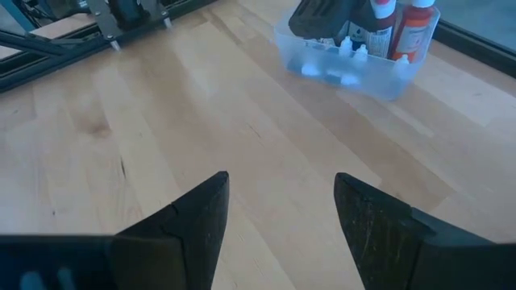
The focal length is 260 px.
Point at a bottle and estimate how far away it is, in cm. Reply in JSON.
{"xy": [418, 13], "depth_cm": 30.7}
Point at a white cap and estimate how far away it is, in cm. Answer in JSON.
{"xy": [384, 13], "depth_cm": 29.8}
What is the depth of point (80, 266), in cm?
3.3
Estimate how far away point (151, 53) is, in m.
0.461
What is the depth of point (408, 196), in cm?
26.6
